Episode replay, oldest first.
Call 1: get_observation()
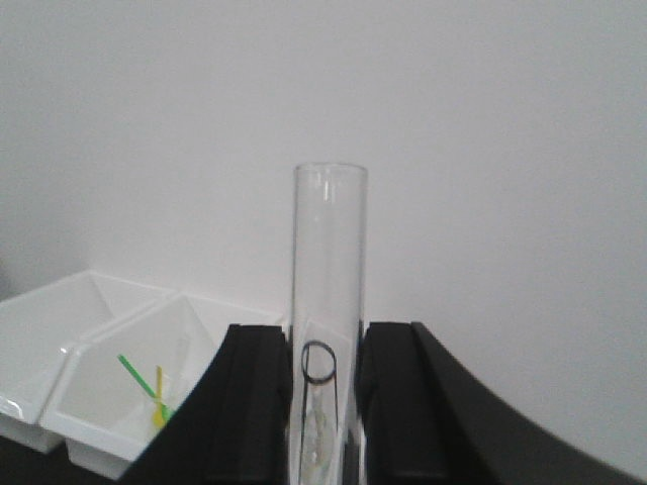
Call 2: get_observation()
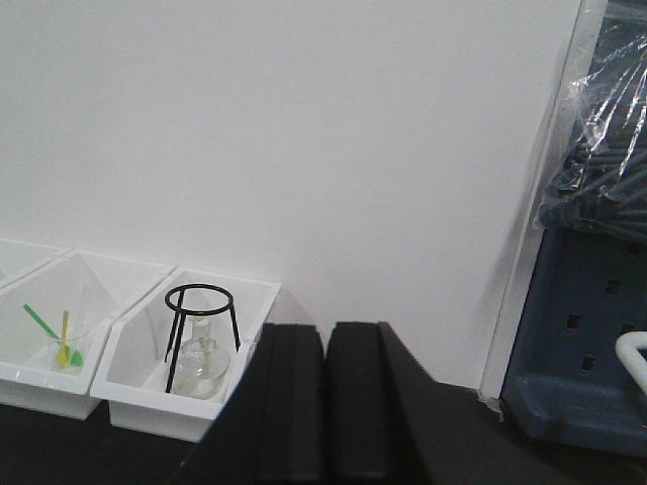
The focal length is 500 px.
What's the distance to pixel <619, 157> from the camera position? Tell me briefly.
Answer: Its depth is about 21.9 inches.
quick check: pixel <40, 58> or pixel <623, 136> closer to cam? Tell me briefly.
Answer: Pixel <623, 136> is in front.
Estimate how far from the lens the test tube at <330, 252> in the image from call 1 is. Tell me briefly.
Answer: Its depth is about 4.5 inches.
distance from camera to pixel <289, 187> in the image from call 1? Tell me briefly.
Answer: Approximately 23.2 inches.
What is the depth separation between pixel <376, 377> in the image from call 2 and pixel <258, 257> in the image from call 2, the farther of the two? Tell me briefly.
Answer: Pixel <258, 257> in the image from call 2 sits 24.8 inches further back.
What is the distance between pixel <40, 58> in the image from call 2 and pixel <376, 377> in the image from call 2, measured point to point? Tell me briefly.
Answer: roughly 29.5 inches
